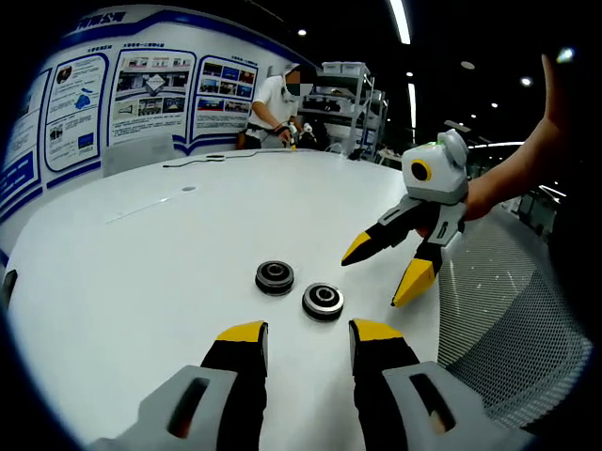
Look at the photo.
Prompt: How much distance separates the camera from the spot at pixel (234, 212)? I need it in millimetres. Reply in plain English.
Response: The camera is 377 millimeters from the spot at pixel (234, 212).

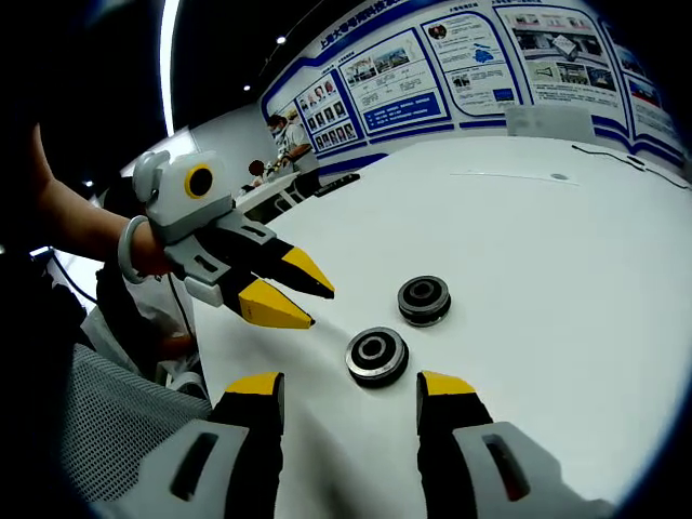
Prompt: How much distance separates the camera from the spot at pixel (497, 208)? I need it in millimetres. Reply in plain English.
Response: The camera is 266 millimeters from the spot at pixel (497, 208).

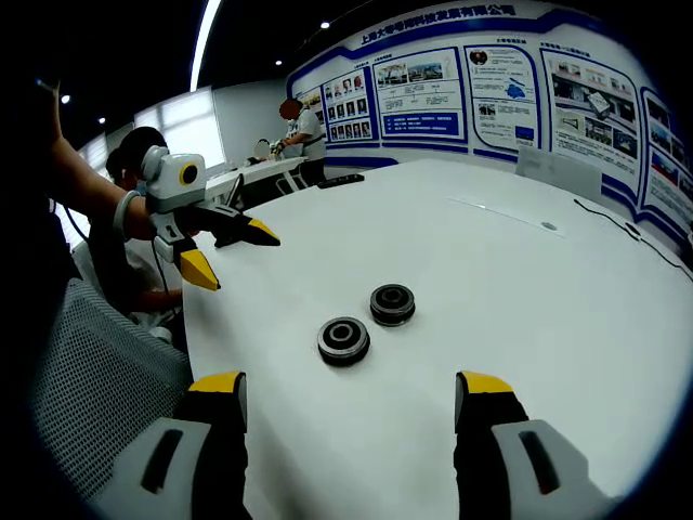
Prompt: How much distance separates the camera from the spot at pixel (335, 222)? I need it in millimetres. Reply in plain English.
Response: The camera is 429 millimeters from the spot at pixel (335, 222).

